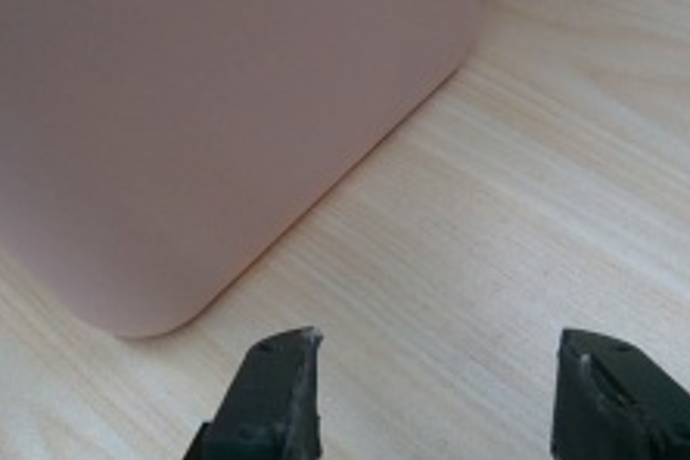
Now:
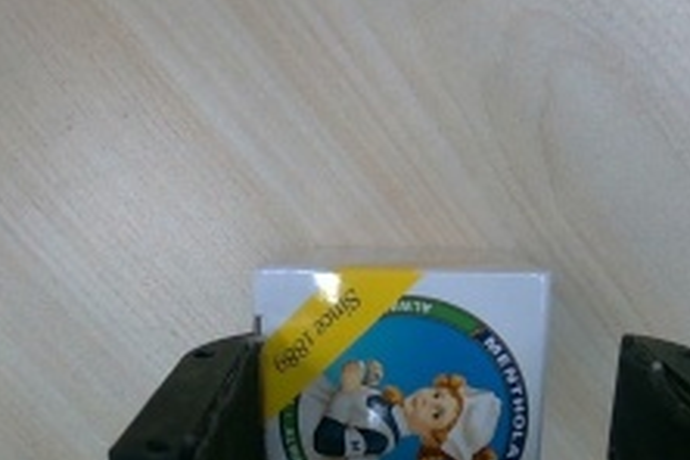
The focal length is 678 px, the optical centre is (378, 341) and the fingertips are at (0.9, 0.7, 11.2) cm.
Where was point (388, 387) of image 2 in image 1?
out of view
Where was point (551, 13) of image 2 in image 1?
out of view
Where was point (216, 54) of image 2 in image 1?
[616, 217]
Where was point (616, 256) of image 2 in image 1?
out of view
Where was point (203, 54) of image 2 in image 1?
[605, 218]
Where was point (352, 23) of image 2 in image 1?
out of view
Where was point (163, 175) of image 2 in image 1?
[593, 313]
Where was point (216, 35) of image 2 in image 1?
[611, 204]
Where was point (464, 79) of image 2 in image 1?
out of view
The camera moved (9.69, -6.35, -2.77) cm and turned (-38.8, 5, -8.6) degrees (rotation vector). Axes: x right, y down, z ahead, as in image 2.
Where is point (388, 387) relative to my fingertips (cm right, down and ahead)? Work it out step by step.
In image 1: out of view, so can't triangulate
Depth ≈ 8.4 cm
Right of the camera = (x - centre x) * depth / focal length = (388 - 378) * 8.4 / 678 = 0.1 cm
Down from the camera = (y - centre y) * depth / focal length = (387 - 341) * 8.4 / 678 = 0.6 cm
From the fingertips = (right, down, depth) - fingertips = (0.1, 0.6, 8.4) - (0.9, 0.7, 11.2) = (-0.8, -0.1, -2.8) cm
Between the fingers? maybe
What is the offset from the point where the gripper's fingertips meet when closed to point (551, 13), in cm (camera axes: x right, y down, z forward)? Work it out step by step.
In image 1: out of view, so can't triangulate
Depth ≈ 15.0 cm
Right of the camera = (x - centre x) * depth / focal length = (551 - 378) * 15.0 / 678 = 3.8 cm
Down from the camera = (y - centre y) * depth / focal length = (13 - 341) * 15.0 / 678 = -7.3 cm
From the fingertips = (right, down, depth) - fingertips = (3.8, -7.3, 15.0) - (0.9, 0.7, 11.2) = (2.9, -8.0, 3.8) cm
Between the fingers? no
